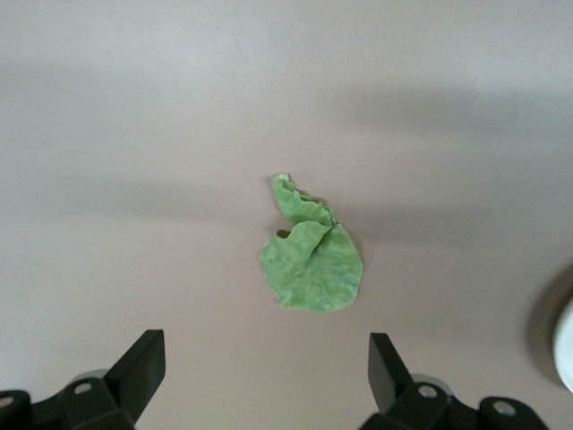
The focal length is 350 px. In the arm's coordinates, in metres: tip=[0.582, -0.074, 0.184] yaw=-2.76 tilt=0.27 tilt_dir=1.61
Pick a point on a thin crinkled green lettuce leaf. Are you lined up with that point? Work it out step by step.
Thin crinkled green lettuce leaf: pixel (313, 264)
Spot straight below the gripper: (294, 225)
Gap right in the picture ≈ 0.019 m
Gap up in the picture ≈ -0.047 m
Picture right, in the arm's axes = (cos(yaw), sin(yaw)) = (cos(-2.76), sin(-2.76)) = (-0.928, -0.372)
Picture up, in the arm's axes = (-sin(yaw), cos(yaw)) = (0.372, -0.928)
Move = gap right * picture right + gap up * picture up = 0.019 * (-0.928, -0.372) + (-0.047) * (0.372, -0.928) = (-0.035, 0.037) m
Target = tip + move = (0.582, -0.074) + (-0.035, 0.037) = (0.547, -0.037) m
Length of the move = sqrt((-0.035)^2 + 0.037^2) = 0.051 m
Lined up (within 0.02 m)? 0.051 >= 0.02, so no
